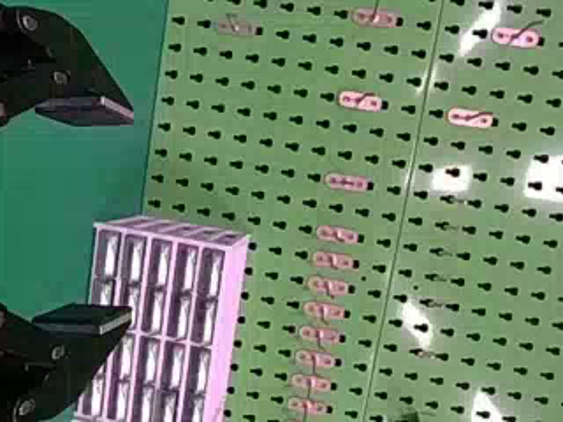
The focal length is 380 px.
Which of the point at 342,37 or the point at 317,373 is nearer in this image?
the point at 342,37

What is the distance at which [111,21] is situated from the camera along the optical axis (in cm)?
55.6

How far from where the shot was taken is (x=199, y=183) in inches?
29.05

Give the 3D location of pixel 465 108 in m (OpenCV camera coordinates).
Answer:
(0.333, -0.186, 0.674)

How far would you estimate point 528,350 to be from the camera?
27.28 inches

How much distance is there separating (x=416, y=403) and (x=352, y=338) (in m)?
0.179

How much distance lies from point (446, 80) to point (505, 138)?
0.495 ft

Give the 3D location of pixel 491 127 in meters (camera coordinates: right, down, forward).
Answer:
(0.380, -0.151, 0.670)

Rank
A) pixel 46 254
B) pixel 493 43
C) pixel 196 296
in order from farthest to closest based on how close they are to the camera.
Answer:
pixel 493 43 → pixel 196 296 → pixel 46 254

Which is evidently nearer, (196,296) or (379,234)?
(196,296)

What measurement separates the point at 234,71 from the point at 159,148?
207 mm

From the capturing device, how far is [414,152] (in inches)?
27.15

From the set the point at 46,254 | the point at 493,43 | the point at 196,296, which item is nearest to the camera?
the point at 46,254

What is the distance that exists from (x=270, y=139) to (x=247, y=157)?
0.055 metres

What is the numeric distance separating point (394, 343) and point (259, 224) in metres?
0.348

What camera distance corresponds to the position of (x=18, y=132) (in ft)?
1.397

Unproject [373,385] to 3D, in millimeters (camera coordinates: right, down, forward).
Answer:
(182, 343, 731)

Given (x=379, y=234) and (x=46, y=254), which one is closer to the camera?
(x=46, y=254)

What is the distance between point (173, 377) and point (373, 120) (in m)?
0.556

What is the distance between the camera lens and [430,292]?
0.706m

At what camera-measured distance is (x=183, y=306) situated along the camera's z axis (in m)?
0.593

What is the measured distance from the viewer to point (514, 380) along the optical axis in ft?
2.300

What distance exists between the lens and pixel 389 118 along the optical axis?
69.0 cm
